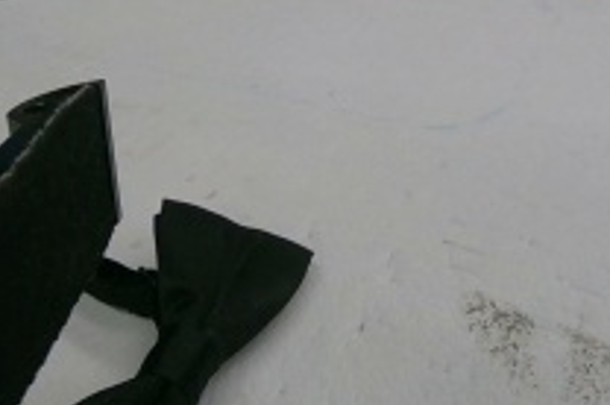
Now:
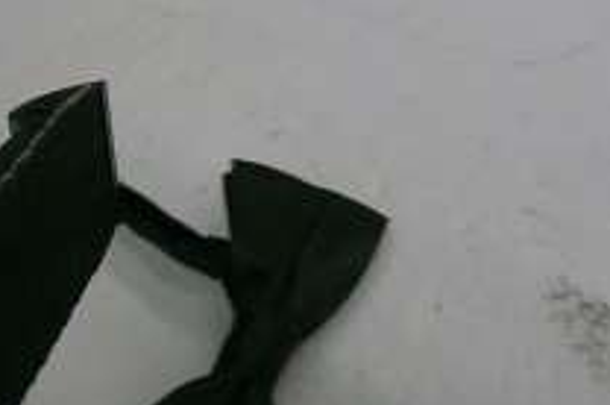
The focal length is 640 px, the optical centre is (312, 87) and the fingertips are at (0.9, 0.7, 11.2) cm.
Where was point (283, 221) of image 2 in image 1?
[208, 249]
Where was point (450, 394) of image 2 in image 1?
[372, 401]
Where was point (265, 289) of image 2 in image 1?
[189, 305]
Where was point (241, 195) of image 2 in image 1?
[169, 229]
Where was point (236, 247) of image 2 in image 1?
[162, 274]
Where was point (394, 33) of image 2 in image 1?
[325, 110]
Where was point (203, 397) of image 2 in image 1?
[124, 400]
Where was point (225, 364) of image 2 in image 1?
[146, 370]
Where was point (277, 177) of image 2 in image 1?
[204, 215]
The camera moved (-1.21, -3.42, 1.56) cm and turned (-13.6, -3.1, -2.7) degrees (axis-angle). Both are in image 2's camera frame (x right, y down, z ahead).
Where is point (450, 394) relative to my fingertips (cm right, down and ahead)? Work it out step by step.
In image 1: (372, 401)
Lens distortion: small
With the camera's turn undone = (372, 401) rotated by (13.6, 3.1, 2.7) degrees = (391, 233)
Disparity in y = 233 - 394 = -161 px
Pixels from centre = 233 - 87 = 146 px
Depth = (focal length * move down - pixels from centre * move ahead) / disparity = (640 * (-3.42) - 146 * 1.56) / (-161) = (-2188.8 - 227.76) / (-161) = -2416.56 / (-161) = 15.0 cm
Right of the camera = (x - centre x) * depth / focal length = (450 - 312) * 15.0 / 640 = 3.2 cm
Down from the camera = (y - centre y) * depth / focal length = (394 - 87) * 15.0 / 640 = 7.2 cm
From the fingertips = (right, down, depth) - fingertips = (3.2, 7.2, 15.0) - (0.9, 0.7, 11.2) = (2.3, 6.5, 3.8) cm
Would closing now pinch that exact spot? no
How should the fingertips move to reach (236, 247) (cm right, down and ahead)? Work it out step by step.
In image 1: (162, 274)
Lens distortion: small
With the camera's turn undone = (162, 274) rotated by (13.6, 3.1, 2.7) degrees = (198, 110)
Disparity in y = 110 - 247 = -137 px
Pixels from centre = 110 - 87 = 23 px
Depth = (focal length * move down - pixels from centre * move ahead) / disparity = (640 * (-3.42) - 23 * 1.56) / (-137) = (-2188.8 - 35.88) / (-137) = -2224.68 / (-137) = 16.2 cm
Right of the camera = (x - centre x) * depth / focal length = (236 - 312) * 16.2 / 640 = -1.9 cm
Down from the camera = (y - centre y) * depth / focal length = (247 - 87) * 16.2 / 640 = 4.0 cm
From the fingertips = (right, down, depth) - fingertips = (-1.9, 4.0, 16.2) - (0.9, 0.7, 11.2) = (-2.8, 3.3, 5.0) cm
Would closing now pinch that exact spot? no
